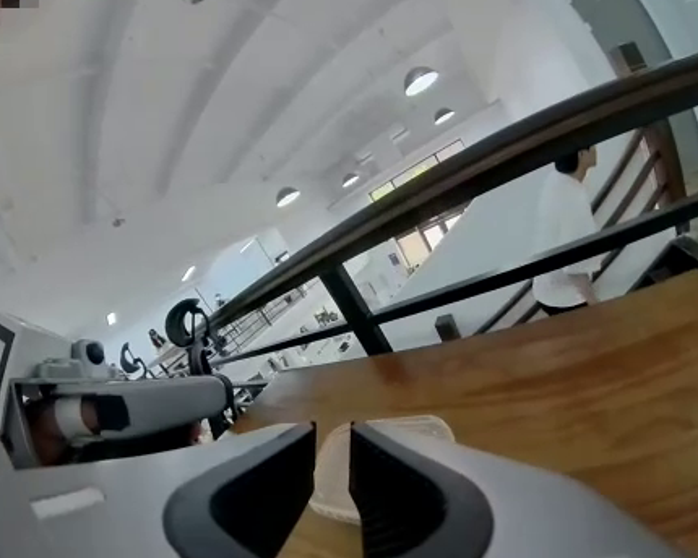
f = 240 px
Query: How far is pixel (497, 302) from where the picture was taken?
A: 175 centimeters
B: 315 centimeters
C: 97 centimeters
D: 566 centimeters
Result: A
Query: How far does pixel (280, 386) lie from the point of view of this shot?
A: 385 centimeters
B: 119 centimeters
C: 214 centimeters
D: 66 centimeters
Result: D
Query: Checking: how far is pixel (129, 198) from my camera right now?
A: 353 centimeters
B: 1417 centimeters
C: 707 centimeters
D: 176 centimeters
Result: A
